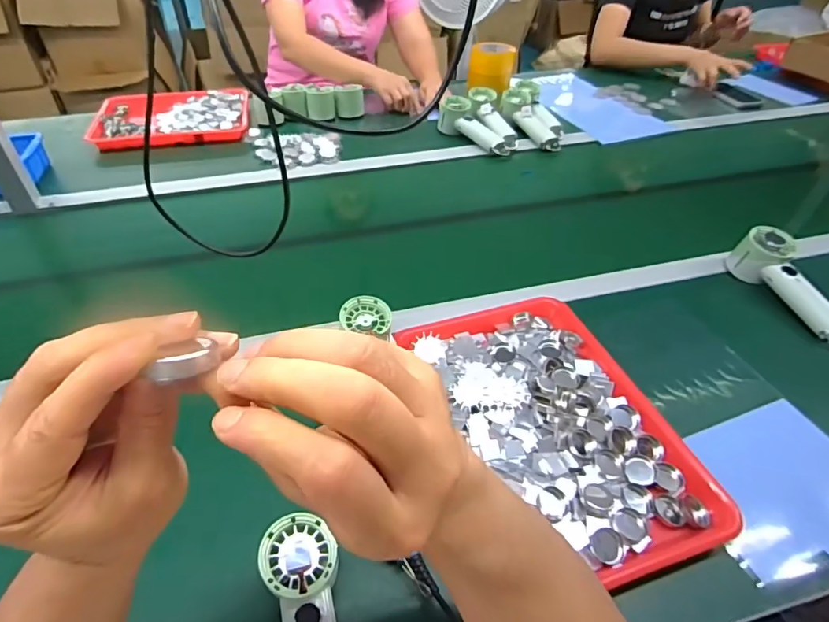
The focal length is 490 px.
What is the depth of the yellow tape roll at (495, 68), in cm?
128.7
